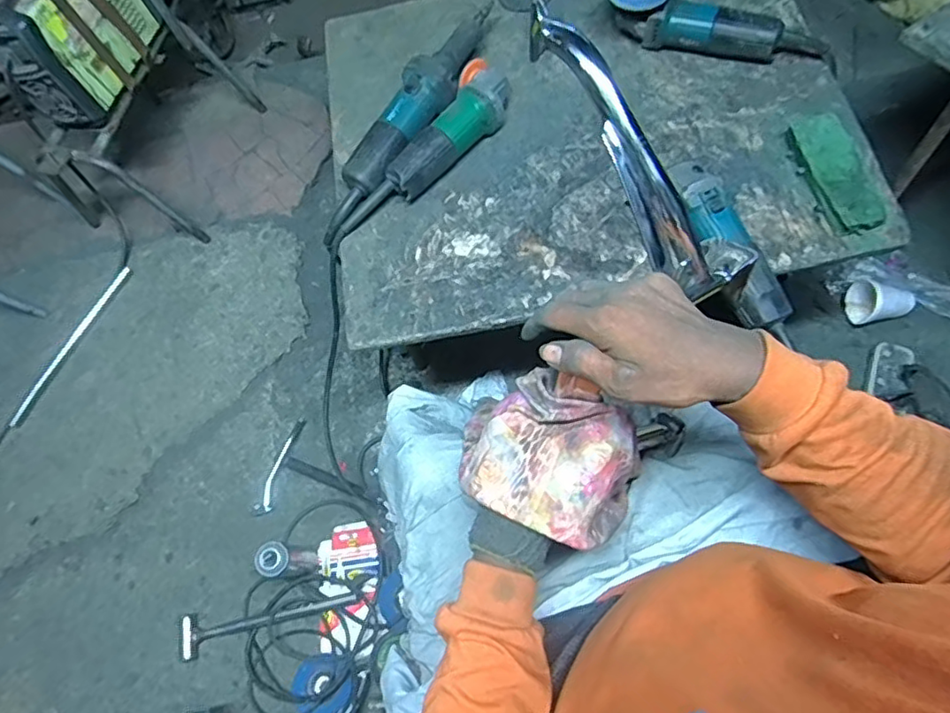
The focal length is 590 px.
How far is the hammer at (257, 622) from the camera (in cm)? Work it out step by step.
Edge pixels: (180, 655), (355, 594)
Actual span across the line of sight: about 33.2 cm
Span in the image = sqrt((355 - 180)^2 + (655 - 594)^2) = 185 px
Depth = focal length * actual span / span in the image = 590 * 33.2 / 185 = 105.9 cm
